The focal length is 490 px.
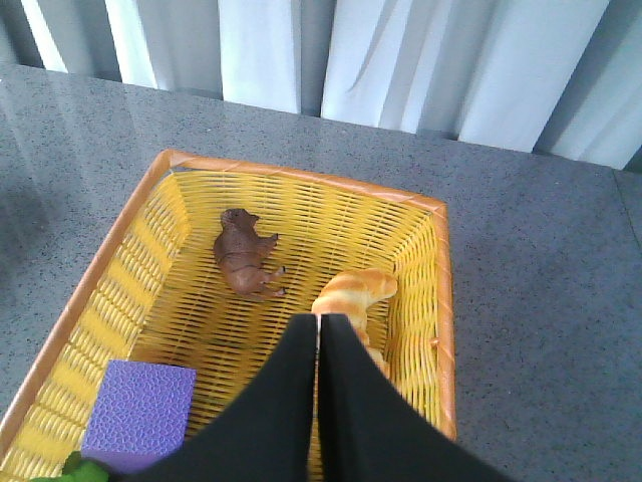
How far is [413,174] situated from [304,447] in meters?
0.557

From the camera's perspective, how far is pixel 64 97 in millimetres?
619

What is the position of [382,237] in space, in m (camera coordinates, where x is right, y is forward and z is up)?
(0.066, 0.499, -0.008)

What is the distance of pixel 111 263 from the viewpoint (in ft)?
1.306

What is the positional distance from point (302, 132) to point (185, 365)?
0.331 metres

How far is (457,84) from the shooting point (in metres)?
0.610

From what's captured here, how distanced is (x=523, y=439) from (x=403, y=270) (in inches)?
6.78

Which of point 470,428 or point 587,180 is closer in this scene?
point 470,428

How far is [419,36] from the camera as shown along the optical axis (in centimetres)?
54.7

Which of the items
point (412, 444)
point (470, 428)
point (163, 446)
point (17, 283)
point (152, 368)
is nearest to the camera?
point (412, 444)

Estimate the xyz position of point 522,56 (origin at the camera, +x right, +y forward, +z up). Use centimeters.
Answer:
(22.2, 54.1, 18.7)

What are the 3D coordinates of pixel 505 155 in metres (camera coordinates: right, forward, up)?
(0.240, 0.637, 0.095)

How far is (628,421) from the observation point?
0.431 meters

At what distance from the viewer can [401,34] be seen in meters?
0.537

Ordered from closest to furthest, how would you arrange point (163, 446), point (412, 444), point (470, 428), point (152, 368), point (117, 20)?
point (412, 444)
point (163, 446)
point (152, 368)
point (470, 428)
point (117, 20)

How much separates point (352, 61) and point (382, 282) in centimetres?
27.2

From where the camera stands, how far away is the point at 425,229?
0.479m

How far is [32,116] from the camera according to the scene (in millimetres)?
592

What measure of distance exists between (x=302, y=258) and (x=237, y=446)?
0.429 metres

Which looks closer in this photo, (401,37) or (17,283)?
(17,283)

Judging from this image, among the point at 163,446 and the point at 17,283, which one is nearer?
the point at 163,446

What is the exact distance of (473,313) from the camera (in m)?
0.483

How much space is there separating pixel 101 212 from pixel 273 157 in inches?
7.88
